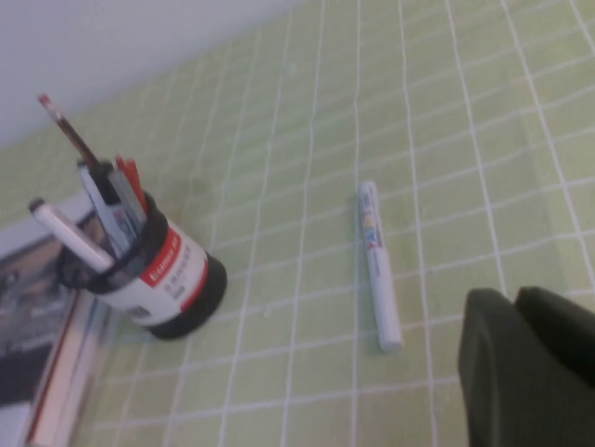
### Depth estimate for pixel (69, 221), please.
436mm.

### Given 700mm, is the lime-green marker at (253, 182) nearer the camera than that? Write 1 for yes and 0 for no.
Lime-green marker not found.

